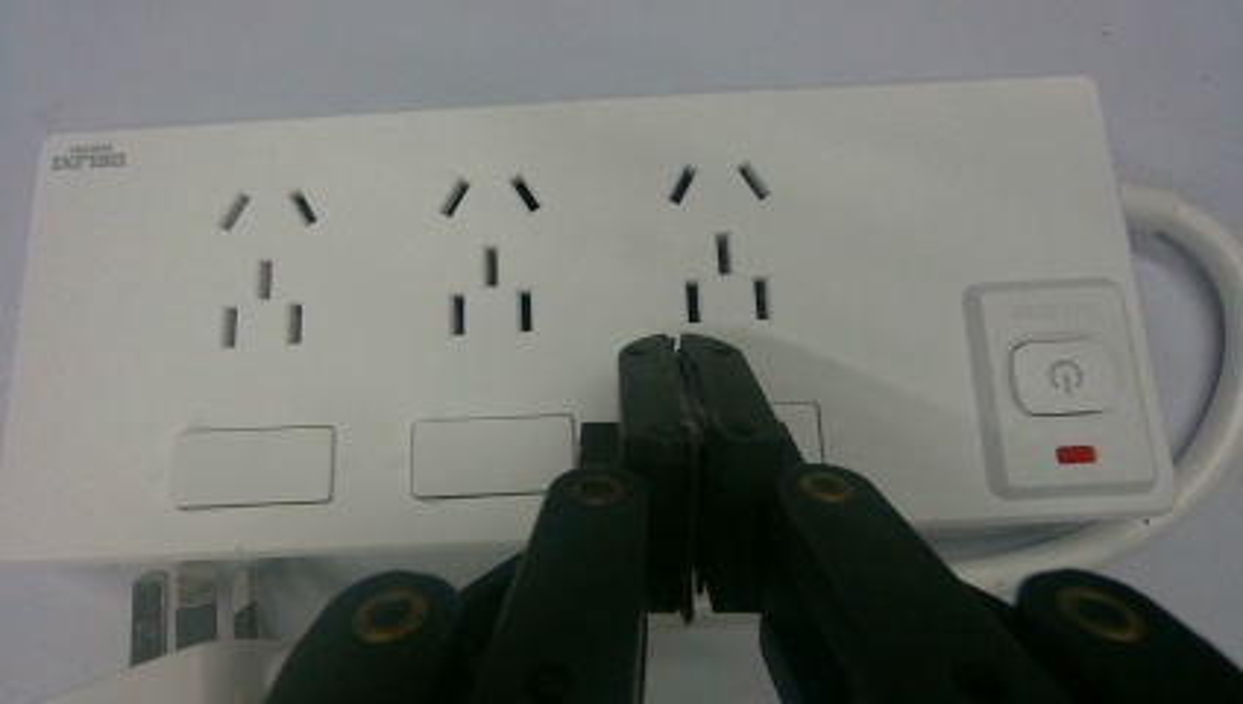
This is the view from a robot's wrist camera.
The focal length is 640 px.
Operator: Taking error as where the robot ended minus where it should be, in image x increasing rightward: if it should be at the power strip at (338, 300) but ended at the power button at (1062, 371), is the error positive or negative?
Robot: Positive
Operator: When the power strip is pulled away from the power button at (1062, 371), which side of the power strip goes last, right or left?
Robot: Right
Operator: Which of the power strip or the red light has the larger y coordinate if y increases downward in the image?
Robot: The red light
